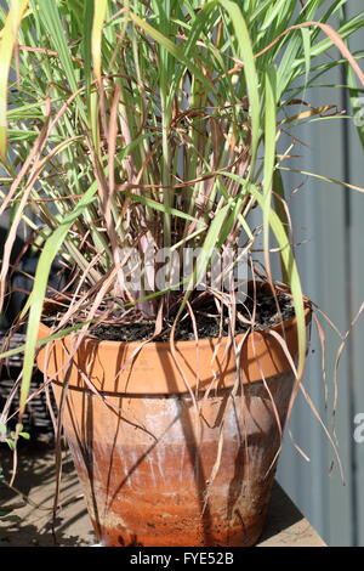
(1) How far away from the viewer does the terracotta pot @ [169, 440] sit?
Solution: 1.28 m
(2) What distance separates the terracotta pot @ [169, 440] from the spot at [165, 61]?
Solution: 0.41 m
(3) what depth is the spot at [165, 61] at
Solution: 1.23 m
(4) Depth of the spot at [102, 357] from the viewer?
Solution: 1.27 m
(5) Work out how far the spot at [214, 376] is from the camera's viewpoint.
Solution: 1.25 m
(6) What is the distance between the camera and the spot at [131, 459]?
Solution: 1.30 m
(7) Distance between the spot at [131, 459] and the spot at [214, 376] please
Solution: 0.14 m
